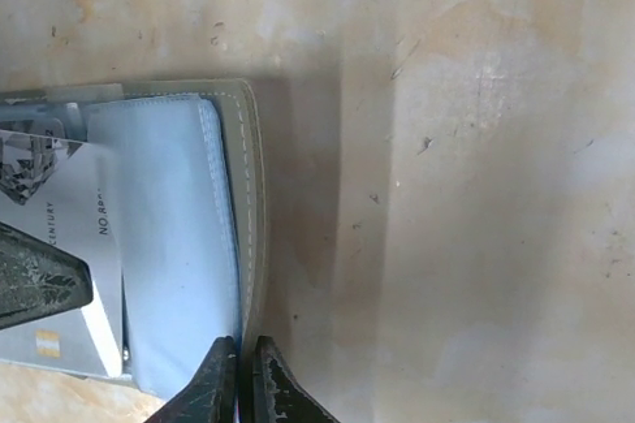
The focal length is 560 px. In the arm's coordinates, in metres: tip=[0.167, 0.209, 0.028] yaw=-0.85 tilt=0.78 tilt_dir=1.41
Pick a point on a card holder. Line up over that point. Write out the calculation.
Card holder: pixel (167, 214)
Where the gripper would land: (280, 325)
Error right in the picture ≈ -0.028 m
Error up in the picture ≈ 0.032 m
Picture right, in the arm's axes = (cos(yaw), sin(yaw)) = (cos(-0.85), sin(-0.85)) = (0.660, -0.751)
Picture up, in the arm's axes = (-sin(yaw), cos(yaw)) = (0.751, 0.660)
Move = error right * picture right + error up * picture up = -0.028 * (0.660, -0.751) + 0.032 * (0.751, 0.660) = (0.006, 0.042) m
Goal = tip + move = (0.167, 0.209) + (0.006, 0.042) = (0.173, 0.251) m
Length of the move = sqrt(0.006^2 + 0.042^2) = 0.042 m
Already lined up (within 0.02 m)? 0.042 >= 0.02, so no
